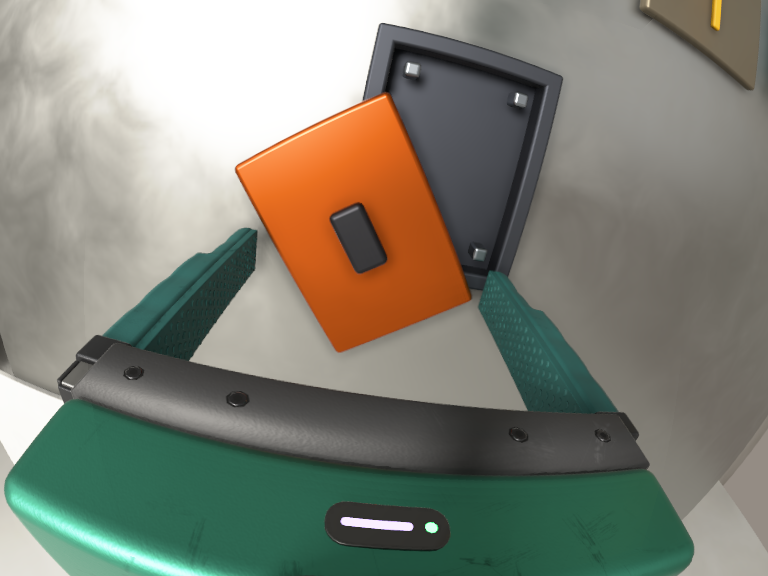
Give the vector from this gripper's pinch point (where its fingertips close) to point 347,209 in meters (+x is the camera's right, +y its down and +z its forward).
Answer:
(-0.011, -0.027, -0.031)

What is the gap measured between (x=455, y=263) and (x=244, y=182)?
0.12 metres

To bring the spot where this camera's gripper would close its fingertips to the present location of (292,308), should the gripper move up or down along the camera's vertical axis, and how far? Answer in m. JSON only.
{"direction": "down", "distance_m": 0.023}

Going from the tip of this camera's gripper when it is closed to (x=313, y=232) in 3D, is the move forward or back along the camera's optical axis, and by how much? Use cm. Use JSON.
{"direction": "back", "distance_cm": 2.0}

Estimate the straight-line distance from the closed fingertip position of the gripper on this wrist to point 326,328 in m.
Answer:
0.04

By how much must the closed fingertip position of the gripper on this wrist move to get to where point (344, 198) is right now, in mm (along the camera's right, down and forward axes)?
(-13, -33, -27)

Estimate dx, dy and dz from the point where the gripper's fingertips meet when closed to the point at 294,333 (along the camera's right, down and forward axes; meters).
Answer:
(-0.052, 0.040, 0.038)

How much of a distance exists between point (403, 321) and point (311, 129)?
112mm

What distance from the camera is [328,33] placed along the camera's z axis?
0.17m

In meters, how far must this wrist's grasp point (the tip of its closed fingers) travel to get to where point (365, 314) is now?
0.03

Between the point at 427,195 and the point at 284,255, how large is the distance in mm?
79

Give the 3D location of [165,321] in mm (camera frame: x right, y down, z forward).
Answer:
(-67, 10, 104)

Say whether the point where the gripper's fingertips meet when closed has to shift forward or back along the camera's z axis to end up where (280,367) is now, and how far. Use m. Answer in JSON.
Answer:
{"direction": "forward", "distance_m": 0.049}

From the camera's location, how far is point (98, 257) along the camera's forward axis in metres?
0.22

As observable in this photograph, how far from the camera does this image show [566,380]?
0.386ft

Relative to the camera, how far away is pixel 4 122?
16.4 cm

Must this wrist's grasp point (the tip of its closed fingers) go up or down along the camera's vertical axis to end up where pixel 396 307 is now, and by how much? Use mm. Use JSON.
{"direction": "down", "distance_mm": 21}

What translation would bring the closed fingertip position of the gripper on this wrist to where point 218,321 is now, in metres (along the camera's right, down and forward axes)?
(-0.105, 0.033, 0.032)

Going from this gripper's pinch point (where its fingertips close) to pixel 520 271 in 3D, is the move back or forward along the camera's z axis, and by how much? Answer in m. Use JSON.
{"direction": "forward", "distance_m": 0.027}

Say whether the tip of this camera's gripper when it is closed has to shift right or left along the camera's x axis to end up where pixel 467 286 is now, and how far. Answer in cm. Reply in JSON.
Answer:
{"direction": "right", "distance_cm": 5.2}
